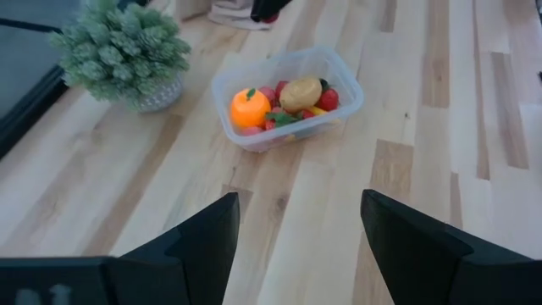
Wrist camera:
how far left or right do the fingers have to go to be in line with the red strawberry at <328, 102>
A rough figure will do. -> Right 0.06 meters.
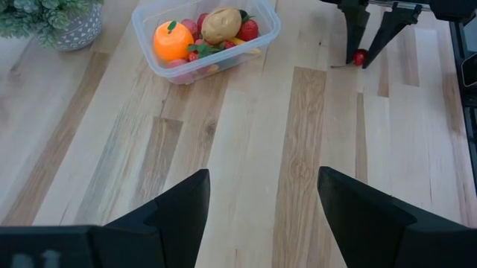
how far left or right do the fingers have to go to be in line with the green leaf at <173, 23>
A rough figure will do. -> Left 0.10 meters.
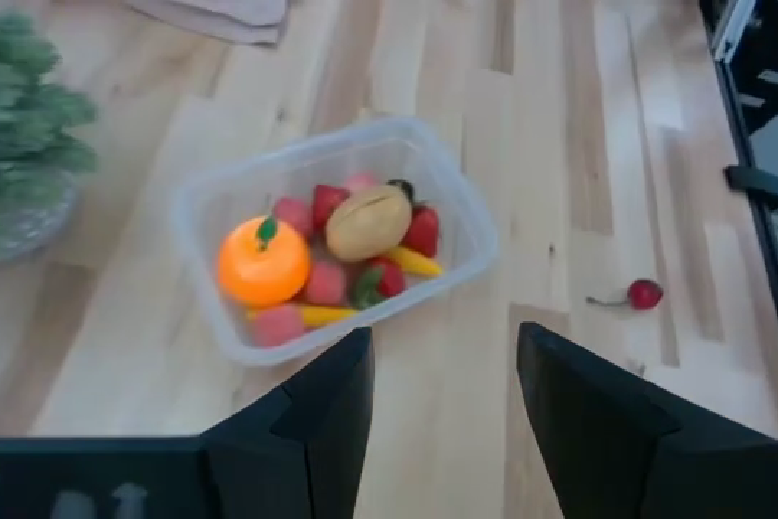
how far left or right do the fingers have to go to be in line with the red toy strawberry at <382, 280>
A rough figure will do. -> Left 0.02 meters.
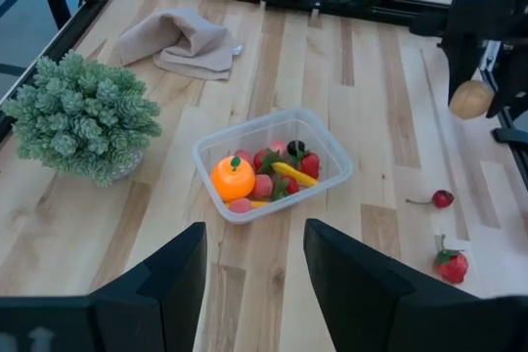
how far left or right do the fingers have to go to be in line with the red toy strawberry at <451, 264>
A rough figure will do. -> Right 0.24 meters.
